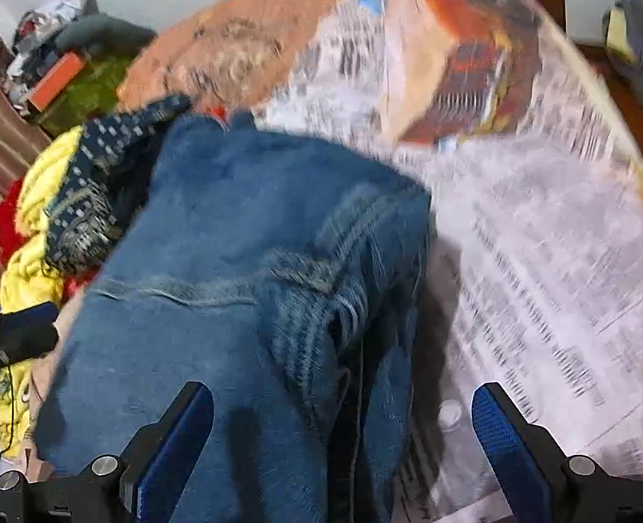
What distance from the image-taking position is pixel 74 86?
1.212 meters

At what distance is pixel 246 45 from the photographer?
54.7 centimetres

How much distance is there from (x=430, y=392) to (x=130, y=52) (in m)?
1.924

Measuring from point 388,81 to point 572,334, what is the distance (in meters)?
0.339

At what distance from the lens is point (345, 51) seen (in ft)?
1.325

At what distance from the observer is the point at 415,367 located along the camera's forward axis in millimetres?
179

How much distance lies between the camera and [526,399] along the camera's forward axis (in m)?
0.145

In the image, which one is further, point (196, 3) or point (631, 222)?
point (196, 3)

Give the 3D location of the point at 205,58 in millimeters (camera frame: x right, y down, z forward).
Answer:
(-198, -346, 548)

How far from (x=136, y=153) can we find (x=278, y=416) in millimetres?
360

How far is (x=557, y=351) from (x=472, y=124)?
22.3 cm

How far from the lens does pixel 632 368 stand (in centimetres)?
12.8

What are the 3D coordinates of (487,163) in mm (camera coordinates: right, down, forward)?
(112, -69, 234)

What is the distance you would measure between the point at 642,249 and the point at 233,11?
713 mm

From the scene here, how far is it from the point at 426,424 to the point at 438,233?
0.360 feet

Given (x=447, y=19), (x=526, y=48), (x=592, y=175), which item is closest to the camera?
(x=592, y=175)

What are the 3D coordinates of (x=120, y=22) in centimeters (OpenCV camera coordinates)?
(-89.3, -106.9, 123.5)

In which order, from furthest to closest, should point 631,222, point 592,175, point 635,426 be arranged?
point 592,175, point 631,222, point 635,426

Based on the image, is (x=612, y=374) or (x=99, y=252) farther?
(x=99, y=252)

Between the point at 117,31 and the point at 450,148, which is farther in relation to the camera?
the point at 117,31

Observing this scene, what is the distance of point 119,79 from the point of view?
1412 mm

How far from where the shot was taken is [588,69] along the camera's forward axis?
350mm

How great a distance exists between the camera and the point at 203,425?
0.095 metres
